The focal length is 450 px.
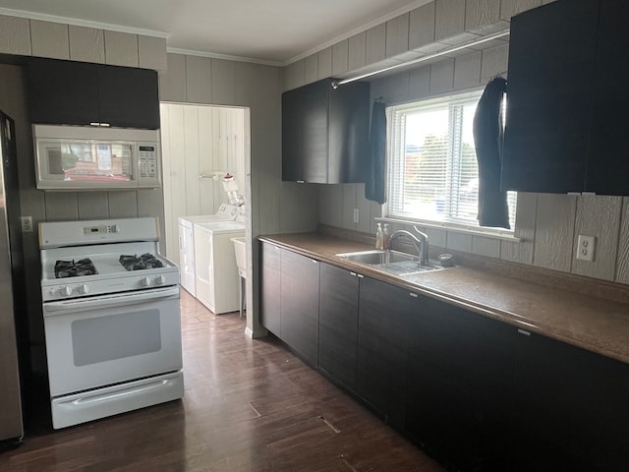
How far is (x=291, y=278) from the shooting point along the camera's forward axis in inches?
135

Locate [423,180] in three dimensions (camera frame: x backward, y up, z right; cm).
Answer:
(-310, 38, 75)

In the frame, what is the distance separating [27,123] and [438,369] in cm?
291

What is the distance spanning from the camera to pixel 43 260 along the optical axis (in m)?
2.89

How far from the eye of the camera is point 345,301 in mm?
2824

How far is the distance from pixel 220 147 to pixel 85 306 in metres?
3.80

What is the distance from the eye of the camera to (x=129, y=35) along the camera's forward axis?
2.99m

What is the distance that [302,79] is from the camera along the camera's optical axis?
3641 mm

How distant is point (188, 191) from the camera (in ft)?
19.2

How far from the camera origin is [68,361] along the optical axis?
2561 mm

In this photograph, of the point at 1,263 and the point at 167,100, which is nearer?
the point at 1,263

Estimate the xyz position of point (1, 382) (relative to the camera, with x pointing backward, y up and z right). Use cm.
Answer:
(-239, -77, -166)

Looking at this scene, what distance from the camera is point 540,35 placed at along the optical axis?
1852 mm

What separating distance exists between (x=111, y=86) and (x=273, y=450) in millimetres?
2438

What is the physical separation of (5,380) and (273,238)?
2.05m

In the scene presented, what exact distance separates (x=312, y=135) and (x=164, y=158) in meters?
2.88

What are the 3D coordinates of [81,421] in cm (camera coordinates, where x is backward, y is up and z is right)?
(-261, -107, -135)

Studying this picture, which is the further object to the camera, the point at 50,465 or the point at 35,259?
the point at 35,259

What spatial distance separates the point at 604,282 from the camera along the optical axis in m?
2.01

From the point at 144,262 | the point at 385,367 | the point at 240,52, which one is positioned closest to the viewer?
the point at 385,367

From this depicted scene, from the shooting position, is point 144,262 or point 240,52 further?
point 240,52

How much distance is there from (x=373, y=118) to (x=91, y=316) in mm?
2272

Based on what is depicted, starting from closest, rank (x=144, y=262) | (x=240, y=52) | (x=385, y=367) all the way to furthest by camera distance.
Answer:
(x=385, y=367), (x=144, y=262), (x=240, y=52)
